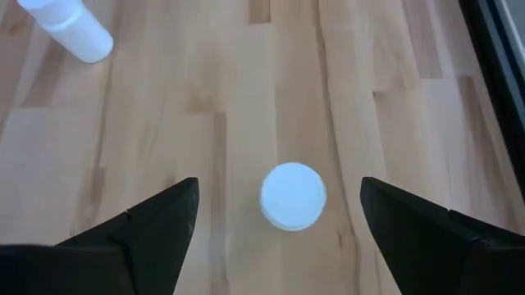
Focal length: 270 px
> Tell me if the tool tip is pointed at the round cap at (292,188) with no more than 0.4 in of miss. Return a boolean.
false
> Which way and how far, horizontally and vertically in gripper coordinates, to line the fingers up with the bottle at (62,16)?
17.7 cm left / 7.9 cm up
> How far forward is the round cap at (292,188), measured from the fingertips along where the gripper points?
~3.5 cm
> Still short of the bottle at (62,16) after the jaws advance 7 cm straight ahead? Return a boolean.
true
